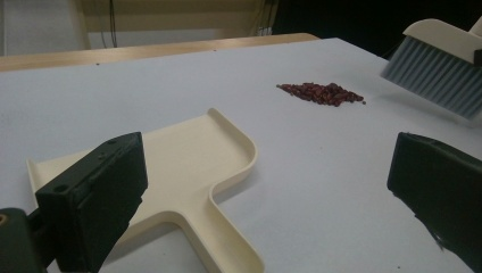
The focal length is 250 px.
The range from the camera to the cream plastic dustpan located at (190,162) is 9.2 inches.
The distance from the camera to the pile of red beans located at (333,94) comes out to 15.2 inches.
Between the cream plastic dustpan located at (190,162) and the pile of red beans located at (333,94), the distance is 10.3 inches.
